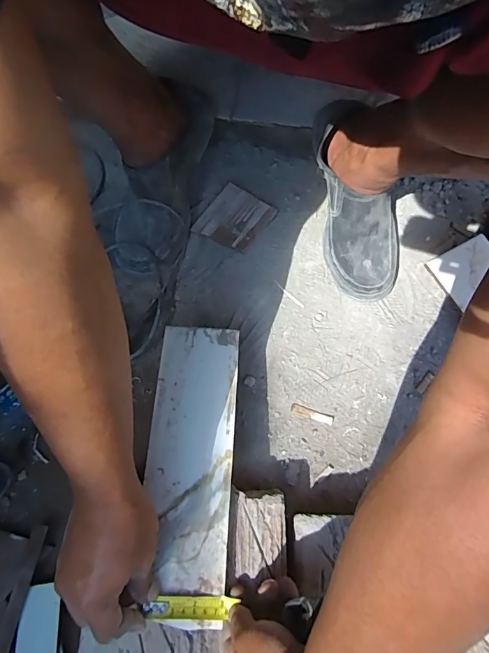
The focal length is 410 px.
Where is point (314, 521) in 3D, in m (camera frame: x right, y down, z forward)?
(0.073, 0.204, 0.433)

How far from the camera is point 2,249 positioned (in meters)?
0.23

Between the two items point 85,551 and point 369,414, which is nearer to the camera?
point 85,551

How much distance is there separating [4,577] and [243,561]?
26.7 centimetres

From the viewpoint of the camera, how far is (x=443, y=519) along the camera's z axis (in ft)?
0.63

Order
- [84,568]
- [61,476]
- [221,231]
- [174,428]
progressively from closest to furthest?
[84,568] → [174,428] → [61,476] → [221,231]

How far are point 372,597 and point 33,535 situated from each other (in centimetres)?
41.2

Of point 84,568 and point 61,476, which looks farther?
point 61,476

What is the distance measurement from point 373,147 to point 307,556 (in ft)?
1.46

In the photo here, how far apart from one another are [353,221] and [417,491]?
402mm

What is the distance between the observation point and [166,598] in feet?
1.27

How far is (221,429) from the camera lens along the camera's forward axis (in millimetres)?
459

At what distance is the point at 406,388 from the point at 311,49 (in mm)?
406

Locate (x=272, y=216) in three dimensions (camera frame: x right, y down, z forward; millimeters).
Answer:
(42, -164, 619)

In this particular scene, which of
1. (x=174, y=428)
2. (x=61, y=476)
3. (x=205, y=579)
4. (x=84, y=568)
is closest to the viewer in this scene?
(x=84, y=568)

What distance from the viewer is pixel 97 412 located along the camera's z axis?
0.966 feet

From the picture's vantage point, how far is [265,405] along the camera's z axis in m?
0.54

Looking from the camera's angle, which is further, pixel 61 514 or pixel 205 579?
pixel 61 514

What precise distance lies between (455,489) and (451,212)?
1.792ft

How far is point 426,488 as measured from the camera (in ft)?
0.68

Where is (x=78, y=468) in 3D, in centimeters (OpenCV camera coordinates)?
(-12.3, 10.5, 30.7)

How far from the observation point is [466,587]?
7.34 inches

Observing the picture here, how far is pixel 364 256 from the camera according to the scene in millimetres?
568
